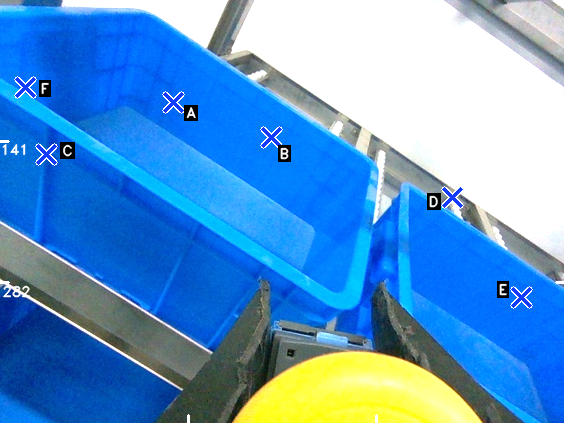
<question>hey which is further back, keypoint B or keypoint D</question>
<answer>keypoint D</answer>
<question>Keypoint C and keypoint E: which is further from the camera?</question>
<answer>keypoint E</answer>
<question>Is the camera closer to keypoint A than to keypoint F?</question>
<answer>no</answer>
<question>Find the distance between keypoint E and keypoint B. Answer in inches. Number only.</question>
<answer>20</answer>
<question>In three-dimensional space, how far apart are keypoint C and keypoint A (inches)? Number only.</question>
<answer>13</answer>
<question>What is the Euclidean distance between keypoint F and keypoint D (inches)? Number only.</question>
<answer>45</answer>
